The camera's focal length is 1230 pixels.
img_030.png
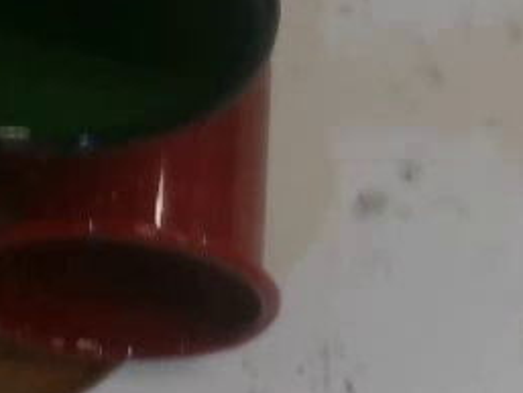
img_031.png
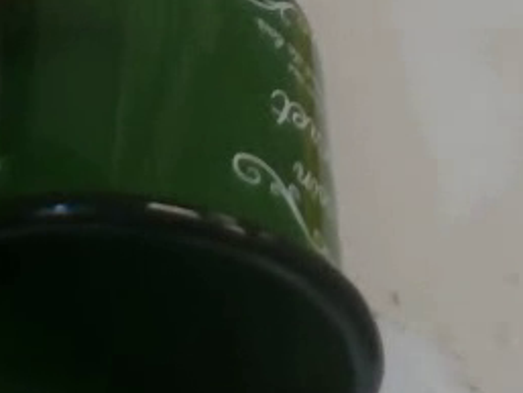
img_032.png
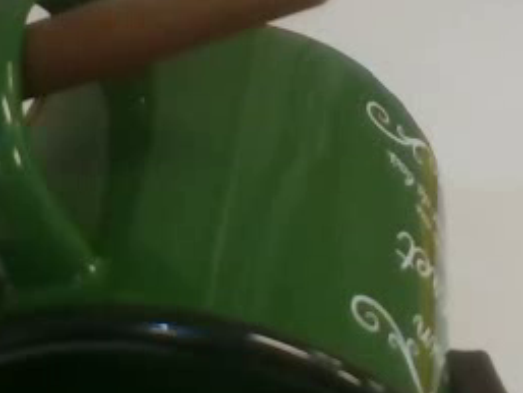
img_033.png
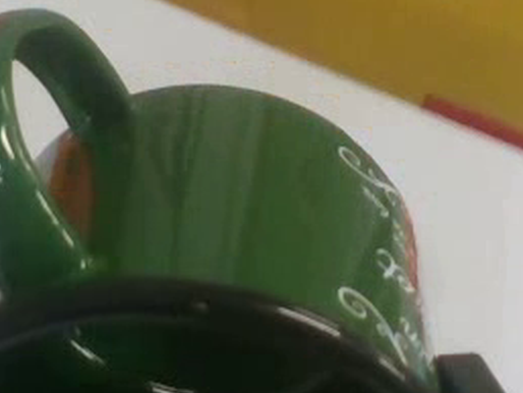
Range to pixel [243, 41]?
roughly 679 mm
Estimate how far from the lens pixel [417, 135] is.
roughly 653 mm
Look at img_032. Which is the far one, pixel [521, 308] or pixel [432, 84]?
pixel [432, 84]
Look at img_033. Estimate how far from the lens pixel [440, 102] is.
roughly 1149 mm
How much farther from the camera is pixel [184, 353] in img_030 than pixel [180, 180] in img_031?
237 mm
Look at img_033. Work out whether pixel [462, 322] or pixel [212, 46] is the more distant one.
pixel [212, 46]
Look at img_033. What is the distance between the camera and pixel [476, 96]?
roughly 1138 mm
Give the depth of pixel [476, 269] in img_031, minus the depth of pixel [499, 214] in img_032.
-83 mm
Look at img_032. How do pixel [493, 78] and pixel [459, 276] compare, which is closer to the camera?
pixel [459, 276]
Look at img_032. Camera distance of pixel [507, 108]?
roughly 638 mm
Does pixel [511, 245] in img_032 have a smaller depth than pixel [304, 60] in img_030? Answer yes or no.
no
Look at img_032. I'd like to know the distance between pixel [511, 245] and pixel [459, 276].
roughly 33 mm
